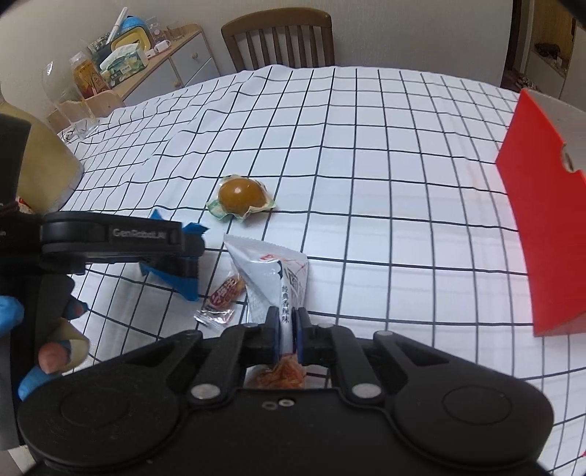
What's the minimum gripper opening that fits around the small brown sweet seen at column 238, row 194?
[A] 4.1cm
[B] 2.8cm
[A]
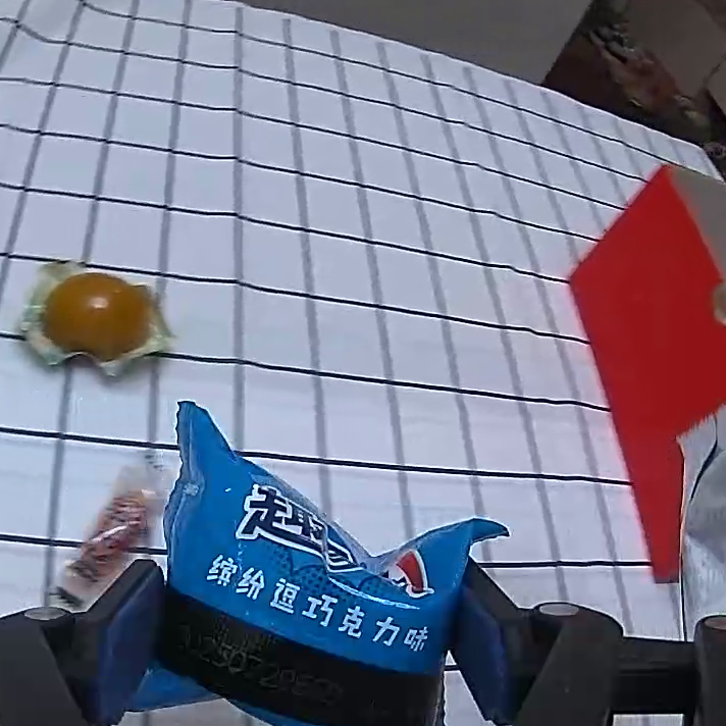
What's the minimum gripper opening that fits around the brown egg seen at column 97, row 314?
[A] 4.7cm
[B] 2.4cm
[A]
